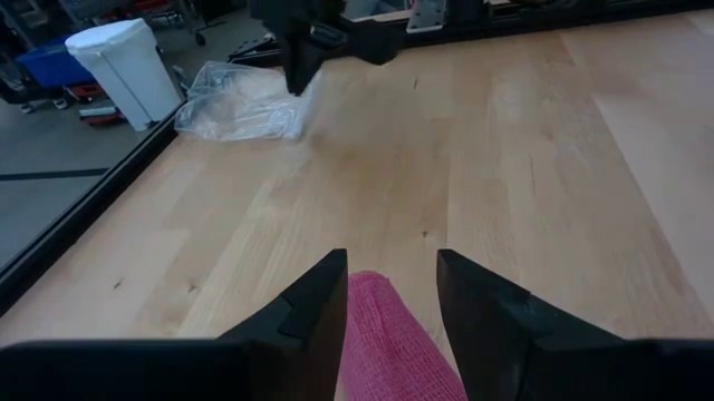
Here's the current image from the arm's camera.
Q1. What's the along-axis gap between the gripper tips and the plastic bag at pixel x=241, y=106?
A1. ~15.9 in

